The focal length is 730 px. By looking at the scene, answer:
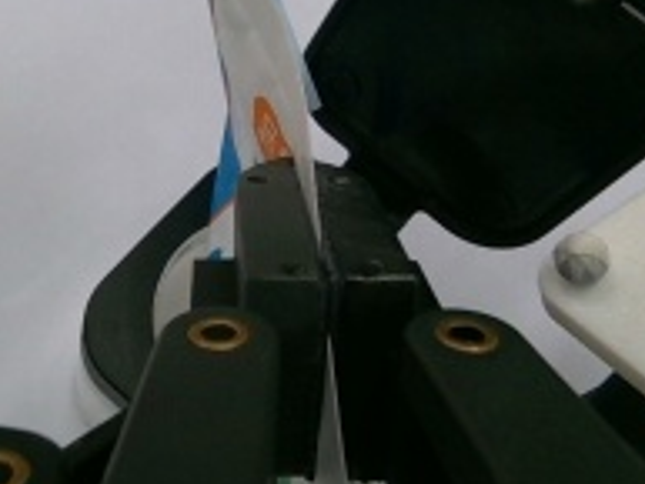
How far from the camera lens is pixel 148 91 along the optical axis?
0.922 ft

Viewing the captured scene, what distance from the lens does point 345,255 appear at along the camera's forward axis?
91mm

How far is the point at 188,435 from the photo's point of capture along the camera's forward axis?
0.061m

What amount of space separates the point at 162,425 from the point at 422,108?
129 millimetres

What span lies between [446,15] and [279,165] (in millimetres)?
62

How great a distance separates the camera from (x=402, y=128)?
18.0 centimetres

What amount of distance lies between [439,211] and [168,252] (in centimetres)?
6.9

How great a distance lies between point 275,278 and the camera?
83mm

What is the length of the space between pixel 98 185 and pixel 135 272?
0.338ft

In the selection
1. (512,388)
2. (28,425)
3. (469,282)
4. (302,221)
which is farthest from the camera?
(469,282)

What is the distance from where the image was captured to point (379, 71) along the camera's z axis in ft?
0.573

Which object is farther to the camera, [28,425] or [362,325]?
[28,425]

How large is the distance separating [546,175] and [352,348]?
9.9 cm

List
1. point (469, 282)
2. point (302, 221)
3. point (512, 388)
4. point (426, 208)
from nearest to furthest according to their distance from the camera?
point (512, 388) → point (302, 221) → point (426, 208) → point (469, 282)

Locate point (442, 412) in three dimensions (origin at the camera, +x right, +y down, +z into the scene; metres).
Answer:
(0.011, 0.015, 0.069)

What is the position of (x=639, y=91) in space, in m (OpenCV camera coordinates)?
(0.062, -0.030, 0.152)

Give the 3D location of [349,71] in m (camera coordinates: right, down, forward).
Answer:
(0.006, -0.042, 0.178)

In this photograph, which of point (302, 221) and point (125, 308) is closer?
point (302, 221)

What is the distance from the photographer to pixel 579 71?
0.155m

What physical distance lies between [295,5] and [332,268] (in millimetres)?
259

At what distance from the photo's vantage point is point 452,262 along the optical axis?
0.297 metres

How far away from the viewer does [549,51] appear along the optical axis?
155 mm

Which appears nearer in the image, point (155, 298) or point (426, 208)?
point (155, 298)
